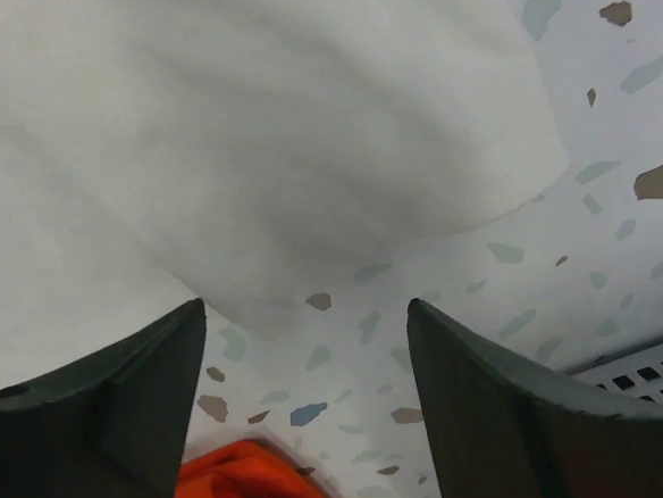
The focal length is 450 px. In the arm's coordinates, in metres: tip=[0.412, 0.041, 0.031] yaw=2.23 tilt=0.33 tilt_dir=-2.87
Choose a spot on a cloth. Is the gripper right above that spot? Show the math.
Cloth: pixel (237, 483)
Spot straight below the gripper: (297, 273)
Error right in the picture ≈ -0.031 m
Error up in the picture ≈ -0.107 m
Picture right, in the arm's axes = (cos(yaw), sin(yaw)) = (cos(2.23), sin(2.23)) = (-0.612, 0.790)
Picture up, in the arm's axes = (-sin(yaw), cos(yaw)) = (-0.790, -0.612)
Move = error right × picture right + error up × picture up = -0.031 × (-0.612, 0.790) + (-0.107) × (-0.790, -0.612) = (0.104, 0.041) m
Target = tip + move = (0.412, 0.041) + (0.104, 0.041) = (0.516, 0.082) m
Distance to move = √(0.104² + 0.041²) = 0.112 m
Lined up (within 0.02 m)? 0.112 ≥ 0.02, so no
